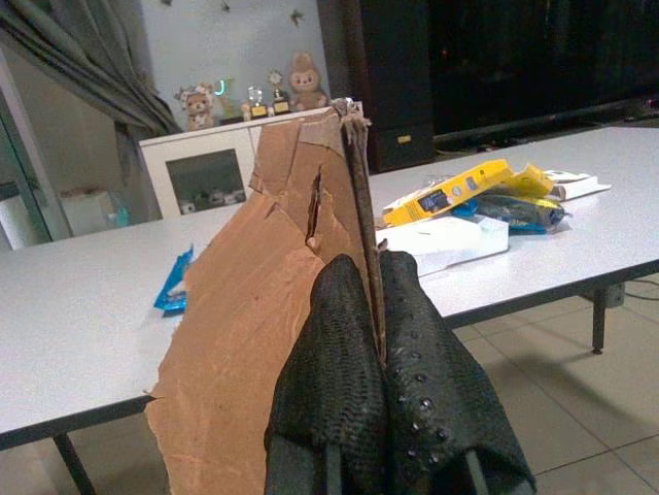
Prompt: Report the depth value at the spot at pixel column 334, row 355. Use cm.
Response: 6.3 centimeters

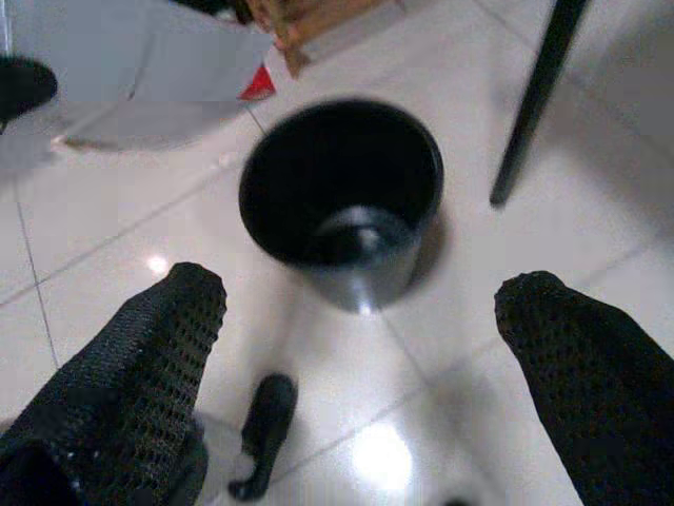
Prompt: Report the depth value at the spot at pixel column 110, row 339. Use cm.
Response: 7.0 centimeters

